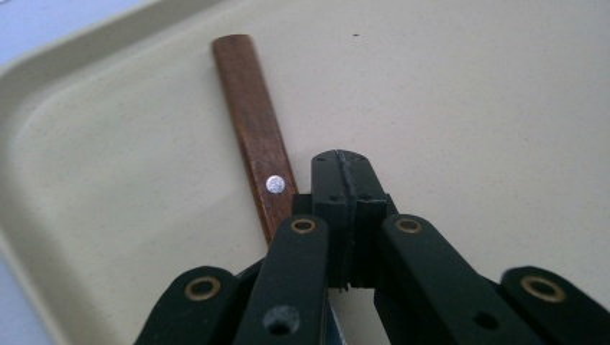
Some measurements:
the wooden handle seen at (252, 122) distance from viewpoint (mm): 110
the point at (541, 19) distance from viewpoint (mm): 165
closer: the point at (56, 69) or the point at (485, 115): point at (56, 69)
